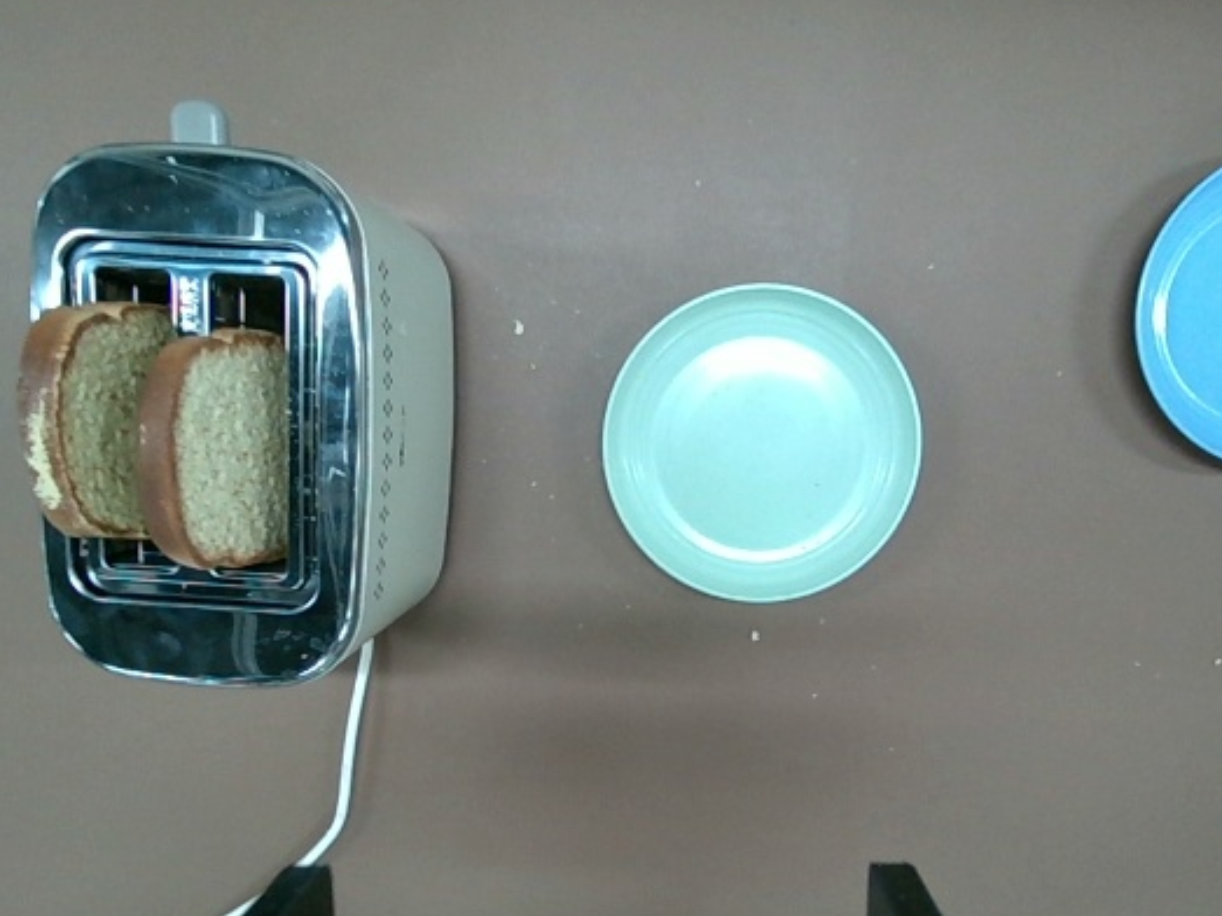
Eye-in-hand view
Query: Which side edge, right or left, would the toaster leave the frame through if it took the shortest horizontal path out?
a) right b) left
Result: b
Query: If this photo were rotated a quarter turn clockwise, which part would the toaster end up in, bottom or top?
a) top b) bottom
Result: a
